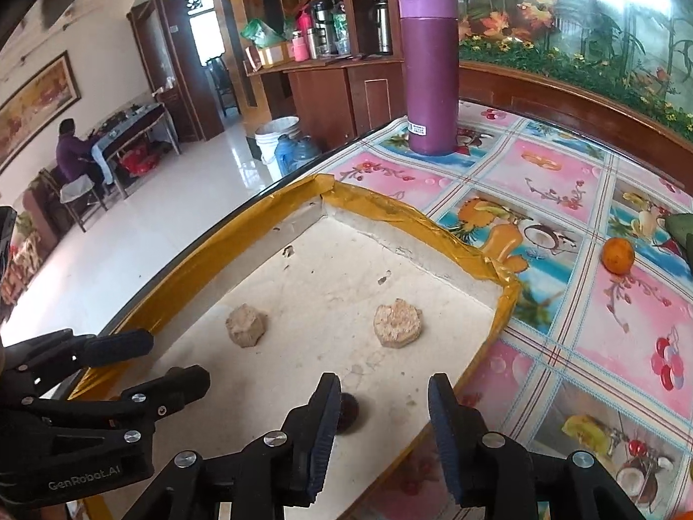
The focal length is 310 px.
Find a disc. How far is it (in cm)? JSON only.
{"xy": [397, 325], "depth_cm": 17.9}
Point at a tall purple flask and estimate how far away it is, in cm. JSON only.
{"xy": [430, 69], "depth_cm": 25.4}
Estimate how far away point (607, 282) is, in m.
0.20
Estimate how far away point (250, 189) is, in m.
1.80
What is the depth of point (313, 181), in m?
0.23
